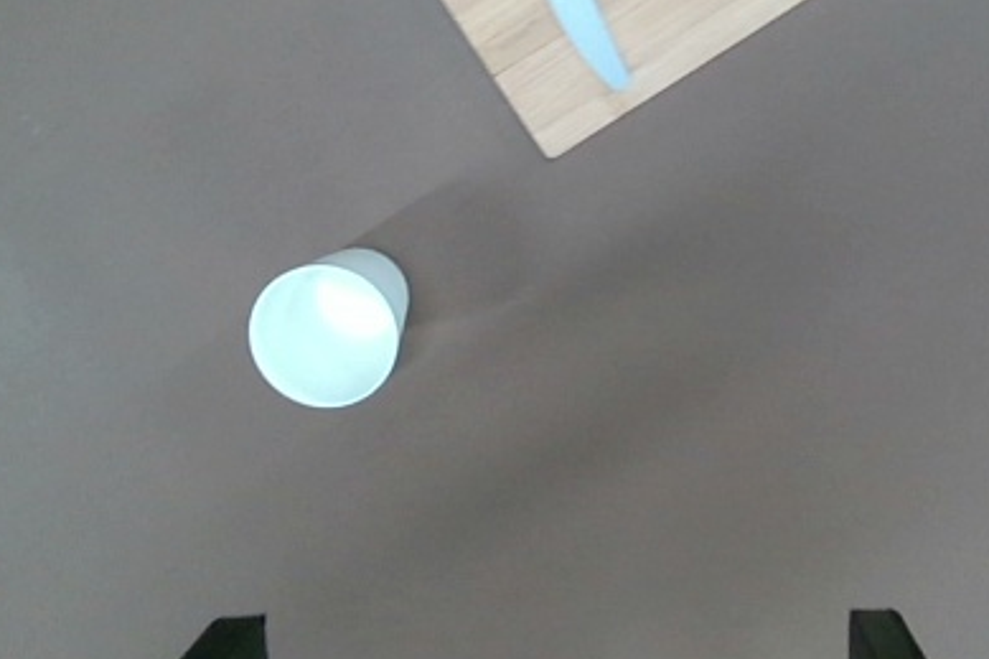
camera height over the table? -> ~559 mm
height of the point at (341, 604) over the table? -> ~0 mm
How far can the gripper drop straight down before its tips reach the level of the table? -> ~415 mm
